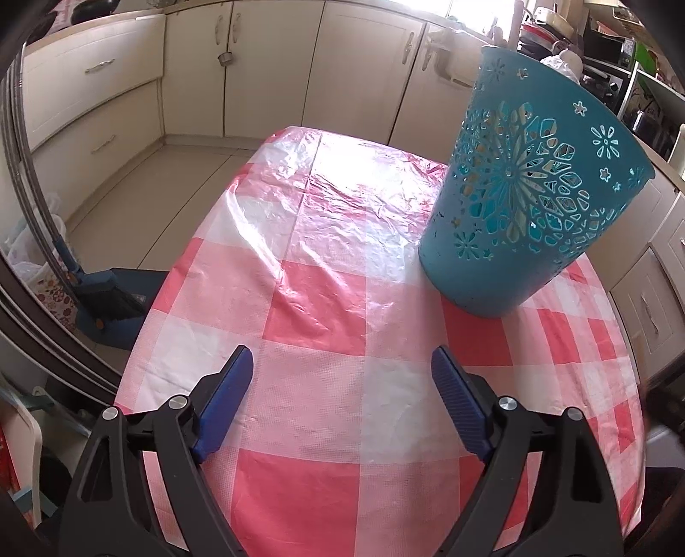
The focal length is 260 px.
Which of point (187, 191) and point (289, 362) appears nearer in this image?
point (289, 362)

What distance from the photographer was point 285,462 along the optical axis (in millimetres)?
93

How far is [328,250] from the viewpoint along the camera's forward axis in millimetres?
179

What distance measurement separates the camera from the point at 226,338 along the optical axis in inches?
4.90

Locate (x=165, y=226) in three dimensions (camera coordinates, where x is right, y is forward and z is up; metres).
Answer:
(-0.582, 0.724, 0.172)

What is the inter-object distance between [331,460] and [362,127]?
110.6cm

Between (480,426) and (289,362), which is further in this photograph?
(289,362)

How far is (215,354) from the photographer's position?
11.8 cm

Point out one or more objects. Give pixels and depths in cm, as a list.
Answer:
- red-and-white checked table (317, 300): 15.2 cm
- teal perforated basket (531, 197): 9.8 cm

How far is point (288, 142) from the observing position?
0.267 meters

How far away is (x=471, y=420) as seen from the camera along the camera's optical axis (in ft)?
0.240

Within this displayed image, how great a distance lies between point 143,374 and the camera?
98mm

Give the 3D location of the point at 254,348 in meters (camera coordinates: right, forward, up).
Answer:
(-0.044, 0.125, -0.035)

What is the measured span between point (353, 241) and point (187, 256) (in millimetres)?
116

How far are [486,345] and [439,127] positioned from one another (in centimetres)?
103.2

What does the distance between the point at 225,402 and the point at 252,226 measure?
0.409ft

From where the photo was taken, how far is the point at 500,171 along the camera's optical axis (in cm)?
10.7

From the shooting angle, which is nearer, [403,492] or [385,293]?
[403,492]
